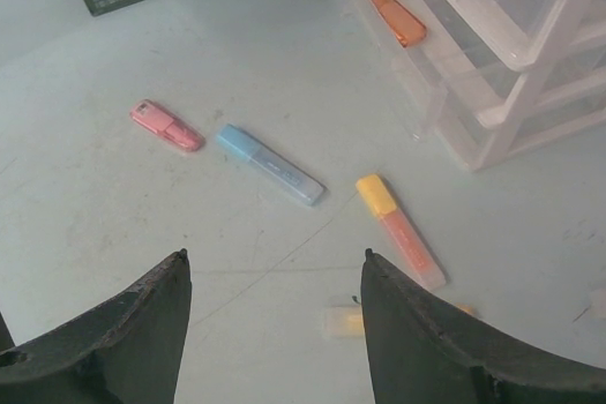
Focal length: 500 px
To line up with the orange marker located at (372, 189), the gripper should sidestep right.
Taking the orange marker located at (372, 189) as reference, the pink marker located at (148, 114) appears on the left side in the photo.
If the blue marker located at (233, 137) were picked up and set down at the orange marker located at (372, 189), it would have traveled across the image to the right.
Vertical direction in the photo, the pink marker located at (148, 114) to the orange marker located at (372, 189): down.
